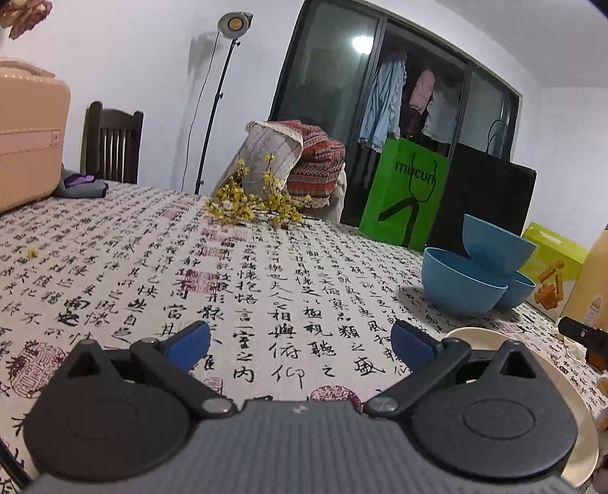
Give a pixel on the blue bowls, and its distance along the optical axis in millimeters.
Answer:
(460, 286), 339 millimeters

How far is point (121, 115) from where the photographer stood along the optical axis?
2.730ft

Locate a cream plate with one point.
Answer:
(471, 334)

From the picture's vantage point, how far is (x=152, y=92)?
1.105m

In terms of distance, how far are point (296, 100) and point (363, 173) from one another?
1249 millimetres

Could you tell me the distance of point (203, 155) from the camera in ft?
5.557

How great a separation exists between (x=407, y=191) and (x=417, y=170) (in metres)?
0.062

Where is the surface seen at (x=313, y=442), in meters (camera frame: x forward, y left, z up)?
(0.048, -0.002, -0.038)

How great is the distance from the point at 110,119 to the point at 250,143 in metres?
0.620

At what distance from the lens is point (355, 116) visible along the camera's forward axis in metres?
2.053

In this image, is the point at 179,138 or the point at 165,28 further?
the point at 179,138

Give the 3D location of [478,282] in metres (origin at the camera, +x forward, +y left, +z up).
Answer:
(0.322, -0.233, -0.039)

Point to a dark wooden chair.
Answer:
(112, 144)

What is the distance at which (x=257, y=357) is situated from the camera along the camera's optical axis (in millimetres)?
216

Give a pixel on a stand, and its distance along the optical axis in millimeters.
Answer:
[233, 22], 1279 millimeters

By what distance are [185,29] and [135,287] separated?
5.415 feet

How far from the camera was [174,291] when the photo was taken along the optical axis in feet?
0.890

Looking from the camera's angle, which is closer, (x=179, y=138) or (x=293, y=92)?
(x=179, y=138)

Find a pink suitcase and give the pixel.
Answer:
(27,133)

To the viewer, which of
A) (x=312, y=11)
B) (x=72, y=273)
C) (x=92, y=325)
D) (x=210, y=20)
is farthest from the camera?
(x=312, y=11)

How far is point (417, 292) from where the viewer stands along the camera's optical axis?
44.5 centimetres

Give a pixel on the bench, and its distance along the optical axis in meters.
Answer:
(265, 274), 0.369 meters

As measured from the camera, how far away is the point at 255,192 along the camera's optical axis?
112.0 cm
